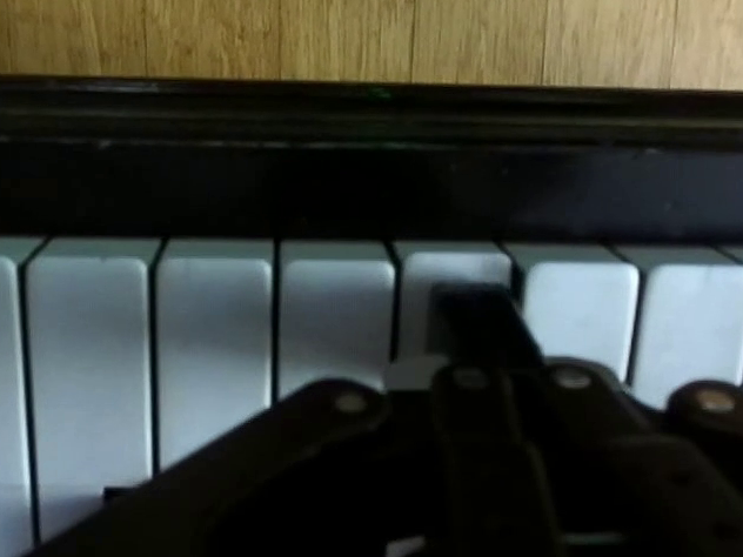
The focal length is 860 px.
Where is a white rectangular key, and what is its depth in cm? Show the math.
Location: (85, 272)
Endpoints: (30, 388), (150, 391)
Span in the image = sqrt((150 - 30)^2 + (391 - 388)^2) = 120 px
True span: about 2.3 cm
Distance = focal length * true span / span in the image = 860 * 2.3 / 120 = 16.5 cm
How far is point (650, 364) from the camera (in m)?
0.172
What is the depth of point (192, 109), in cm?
19.1
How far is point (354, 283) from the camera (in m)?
0.165
